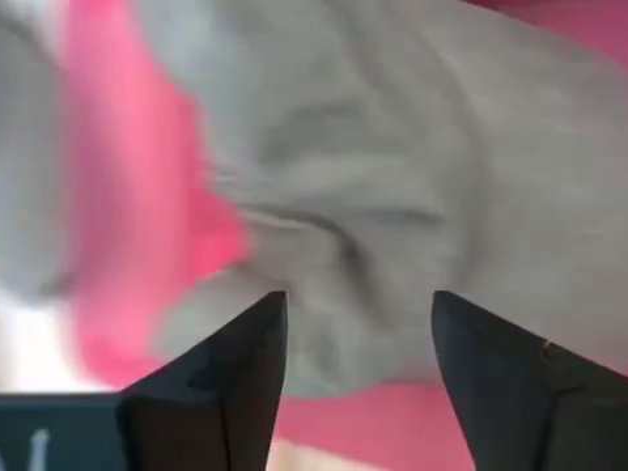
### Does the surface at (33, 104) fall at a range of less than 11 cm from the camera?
no

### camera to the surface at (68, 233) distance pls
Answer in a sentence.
The camera sees the surface at (68, 233) at a depth of 26.3 cm.

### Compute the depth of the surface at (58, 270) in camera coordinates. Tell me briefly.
The surface at (58, 270) sits 26.4 cm from the camera.

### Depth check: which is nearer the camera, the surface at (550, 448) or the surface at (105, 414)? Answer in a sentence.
The nearer to the camera, of the surface at (550, 448) and the surface at (105, 414), is the surface at (105, 414).

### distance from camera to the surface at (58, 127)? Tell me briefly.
The surface at (58, 127) sits 26.8 cm from the camera.

